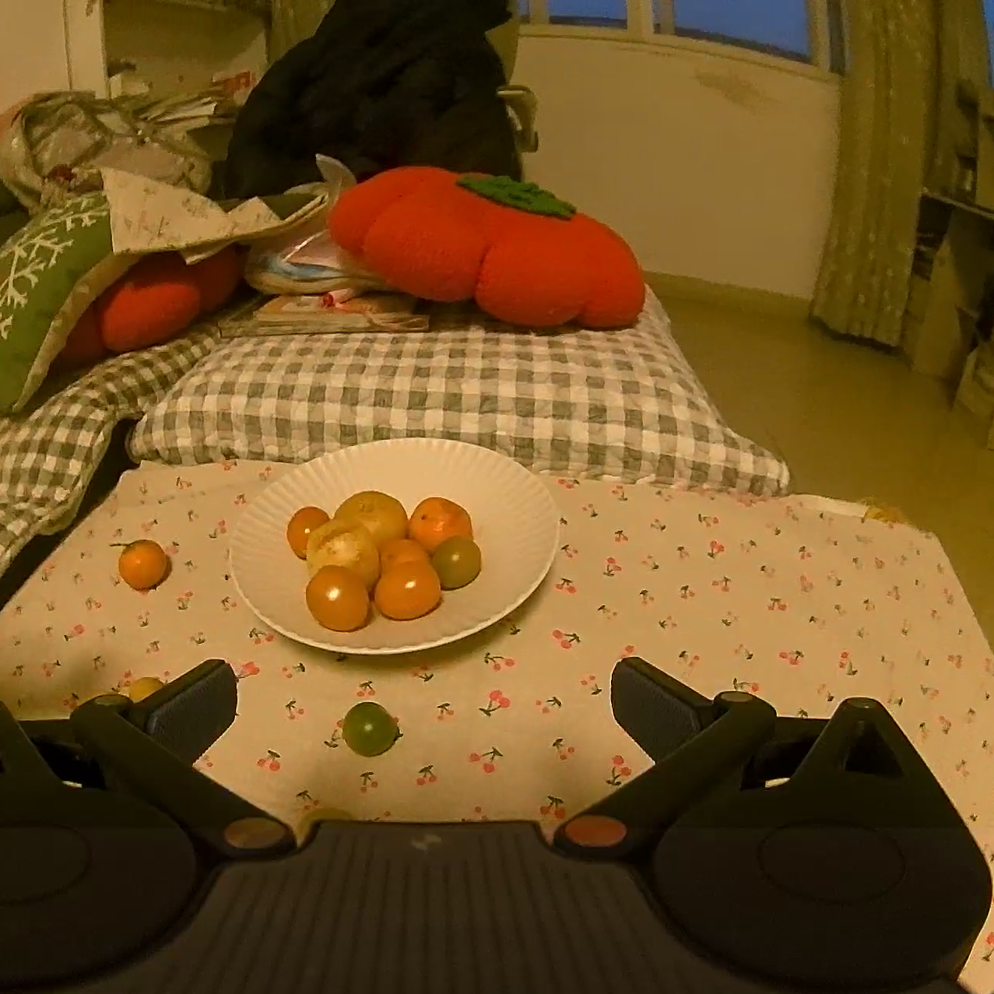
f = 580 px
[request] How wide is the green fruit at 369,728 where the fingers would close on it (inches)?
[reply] 1.0 in
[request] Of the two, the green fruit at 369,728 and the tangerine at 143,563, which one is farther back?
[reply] The tangerine
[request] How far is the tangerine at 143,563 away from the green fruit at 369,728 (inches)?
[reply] 7.4 in
